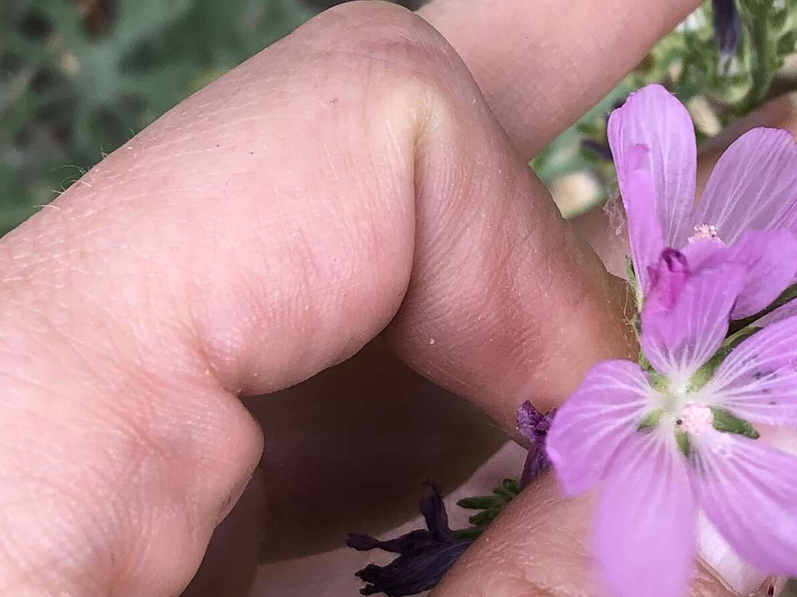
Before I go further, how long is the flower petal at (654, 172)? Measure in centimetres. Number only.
1.8

